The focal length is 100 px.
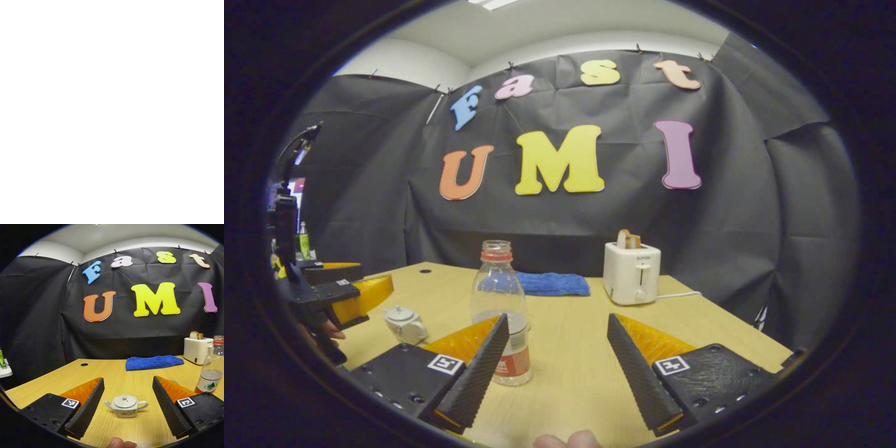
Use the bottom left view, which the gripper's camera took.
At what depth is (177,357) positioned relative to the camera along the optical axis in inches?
18.86

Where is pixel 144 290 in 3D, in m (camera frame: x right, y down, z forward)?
(0.222, -0.380, 0.621)

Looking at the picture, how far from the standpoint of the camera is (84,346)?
0.790 m

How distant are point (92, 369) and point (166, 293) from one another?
73.5cm

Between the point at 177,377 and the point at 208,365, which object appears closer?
the point at 208,365

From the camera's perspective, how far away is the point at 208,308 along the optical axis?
403mm

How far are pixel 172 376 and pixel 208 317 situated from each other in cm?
55.9

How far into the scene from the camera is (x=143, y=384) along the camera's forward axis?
0.306 metres

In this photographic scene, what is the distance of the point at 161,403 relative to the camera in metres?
0.078

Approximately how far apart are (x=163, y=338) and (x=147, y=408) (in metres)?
0.511

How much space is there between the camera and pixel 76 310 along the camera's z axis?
0.832m

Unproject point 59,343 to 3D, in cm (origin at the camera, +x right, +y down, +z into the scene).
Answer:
(-48.6, 6.9, 80.5)

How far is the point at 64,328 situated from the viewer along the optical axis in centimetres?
85.3

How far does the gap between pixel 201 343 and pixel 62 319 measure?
3.541ft

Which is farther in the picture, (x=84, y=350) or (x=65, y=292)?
(x=65, y=292)

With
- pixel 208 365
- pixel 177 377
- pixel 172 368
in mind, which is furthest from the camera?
pixel 172 368

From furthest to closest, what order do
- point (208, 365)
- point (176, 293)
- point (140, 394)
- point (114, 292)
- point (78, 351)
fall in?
point (78, 351) > point (114, 292) > point (176, 293) > point (140, 394) > point (208, 365)

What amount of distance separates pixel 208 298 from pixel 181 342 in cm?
44.5

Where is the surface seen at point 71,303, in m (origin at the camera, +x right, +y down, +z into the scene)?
(-0.412, -0.356, 0.856)

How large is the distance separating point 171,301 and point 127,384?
62.8 cm

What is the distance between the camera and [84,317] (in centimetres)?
80.0

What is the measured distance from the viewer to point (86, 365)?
1.864 feet
